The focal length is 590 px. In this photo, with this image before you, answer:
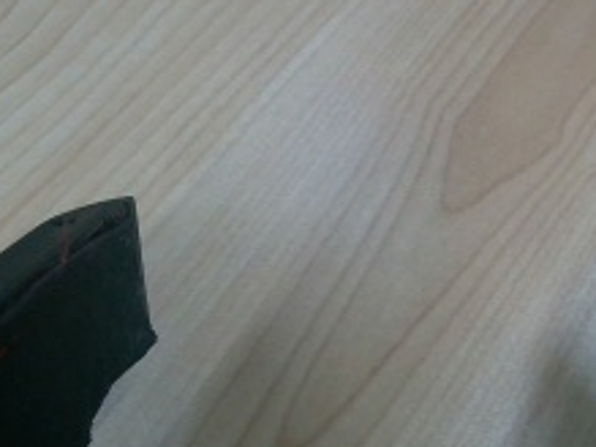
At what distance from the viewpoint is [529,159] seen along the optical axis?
13.1 centimetres

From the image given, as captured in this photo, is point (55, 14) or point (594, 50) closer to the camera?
point (594, 50)

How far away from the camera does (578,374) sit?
10.8 cm

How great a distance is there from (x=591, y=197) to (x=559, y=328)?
0.032m

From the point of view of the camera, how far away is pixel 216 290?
0.409 ft

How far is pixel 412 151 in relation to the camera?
0.135 meters

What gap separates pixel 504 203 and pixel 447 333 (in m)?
0.033

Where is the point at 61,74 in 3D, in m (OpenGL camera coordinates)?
(-0.059, 0.038, -0.156)

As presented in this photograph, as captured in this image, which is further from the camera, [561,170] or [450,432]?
[561,170]

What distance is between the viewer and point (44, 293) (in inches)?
2.81

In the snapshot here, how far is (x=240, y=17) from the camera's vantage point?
15.9 cm

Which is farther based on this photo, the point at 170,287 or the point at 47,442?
the point at 170,287

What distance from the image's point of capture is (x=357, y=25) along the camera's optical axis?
154 millimetres

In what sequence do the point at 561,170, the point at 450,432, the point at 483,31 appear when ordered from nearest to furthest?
1. the point at 450,432
2. the point at 561,170
3. the point at 483,31

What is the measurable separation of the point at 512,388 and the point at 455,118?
0.208 feet

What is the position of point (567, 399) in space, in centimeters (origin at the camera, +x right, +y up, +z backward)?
(5.1, -3.3, -10.7)

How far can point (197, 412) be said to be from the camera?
0.374 feet

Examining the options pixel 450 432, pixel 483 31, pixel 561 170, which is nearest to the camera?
pixel 450 432

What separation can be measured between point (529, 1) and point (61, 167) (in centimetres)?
12.6

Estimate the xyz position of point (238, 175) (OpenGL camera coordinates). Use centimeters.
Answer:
(-1.3, 1.1, -13.7)

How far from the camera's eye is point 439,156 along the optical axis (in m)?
0.133

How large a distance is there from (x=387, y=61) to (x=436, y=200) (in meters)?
0.042

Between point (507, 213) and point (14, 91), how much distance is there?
123mm
